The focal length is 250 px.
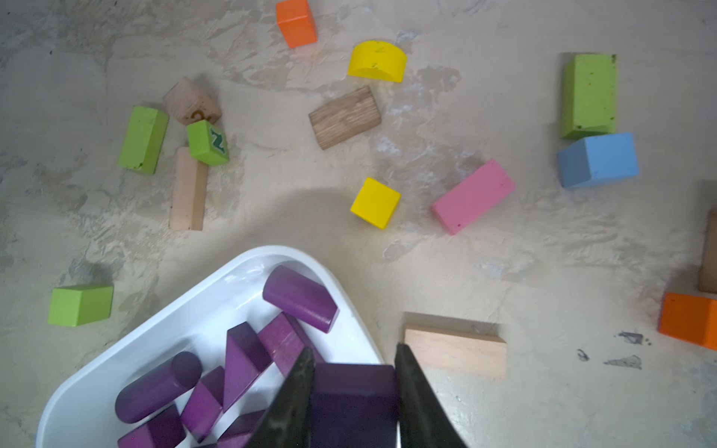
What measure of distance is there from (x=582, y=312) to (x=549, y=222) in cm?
7.0

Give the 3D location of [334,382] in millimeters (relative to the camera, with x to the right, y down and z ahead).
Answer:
(-6, 49, 83)

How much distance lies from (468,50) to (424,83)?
1.90 inches

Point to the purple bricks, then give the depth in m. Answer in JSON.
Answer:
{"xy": [159, 387], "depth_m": 0.210}

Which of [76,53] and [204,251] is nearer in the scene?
[204,251]

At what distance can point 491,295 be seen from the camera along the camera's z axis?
209mm

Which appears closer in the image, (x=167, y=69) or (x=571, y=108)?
(x=571, y=108)

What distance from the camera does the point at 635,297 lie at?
0.19 meters

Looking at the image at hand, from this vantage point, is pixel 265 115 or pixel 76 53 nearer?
pixel 265 115

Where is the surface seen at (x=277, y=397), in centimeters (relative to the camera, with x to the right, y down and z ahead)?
(-2.3, 4.8, 7.4)

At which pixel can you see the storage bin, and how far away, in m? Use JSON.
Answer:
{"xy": [217, 279], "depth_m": 0.178}

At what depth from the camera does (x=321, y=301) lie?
200 mm

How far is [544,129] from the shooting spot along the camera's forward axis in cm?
21.6

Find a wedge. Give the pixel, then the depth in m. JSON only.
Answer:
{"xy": [242, 357], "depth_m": 0.203}

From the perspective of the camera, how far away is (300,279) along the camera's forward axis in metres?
0.21

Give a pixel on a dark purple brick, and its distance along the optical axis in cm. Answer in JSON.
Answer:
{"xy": [353, 403], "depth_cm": 8.0}

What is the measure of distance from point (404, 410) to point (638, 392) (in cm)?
23.4

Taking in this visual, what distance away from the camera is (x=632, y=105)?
20.9cm

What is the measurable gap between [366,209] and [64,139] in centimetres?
36.4

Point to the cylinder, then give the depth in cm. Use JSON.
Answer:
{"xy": [299, 299], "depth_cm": 20.1}

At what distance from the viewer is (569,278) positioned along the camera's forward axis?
202 millimetres

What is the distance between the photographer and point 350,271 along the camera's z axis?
0.745 ft
